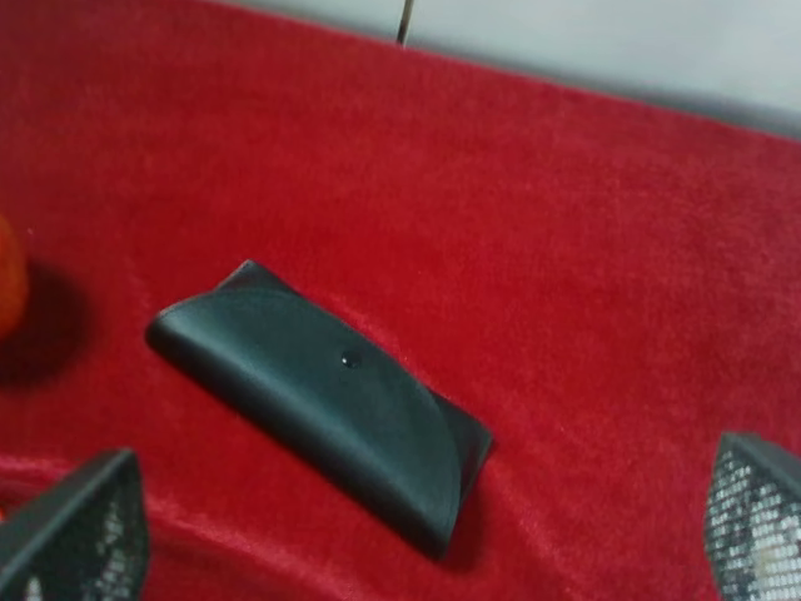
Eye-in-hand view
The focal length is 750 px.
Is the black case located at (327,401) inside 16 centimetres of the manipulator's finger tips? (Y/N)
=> N
